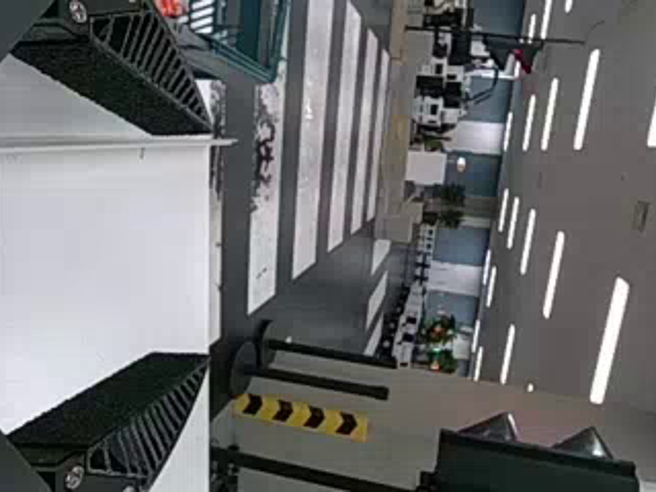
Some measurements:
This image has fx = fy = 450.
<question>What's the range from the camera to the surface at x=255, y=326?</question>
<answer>Depth: 2.83 m.</answer>
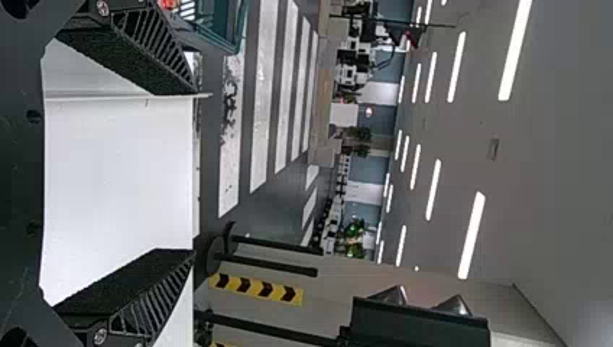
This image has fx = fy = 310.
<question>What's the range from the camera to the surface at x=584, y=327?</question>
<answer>Depth: 2.06 m.</answer>
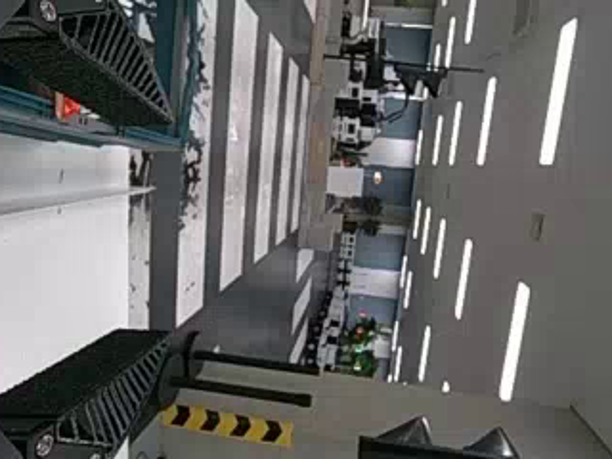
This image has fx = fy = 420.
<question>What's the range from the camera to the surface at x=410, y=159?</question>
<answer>Depth: 13.38 m.</answer>
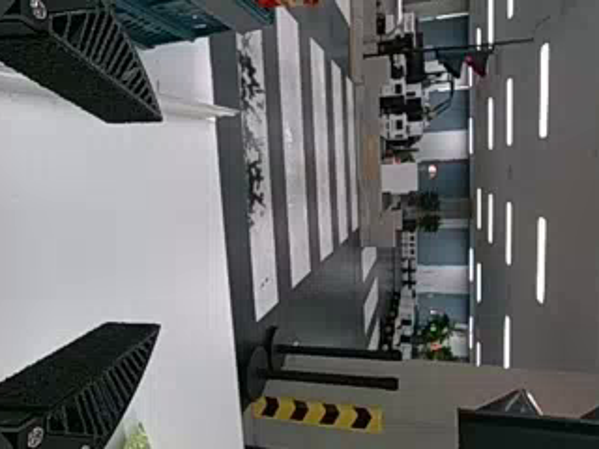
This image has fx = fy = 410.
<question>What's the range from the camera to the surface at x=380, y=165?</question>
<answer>Depth: 8.34 m.</answer>
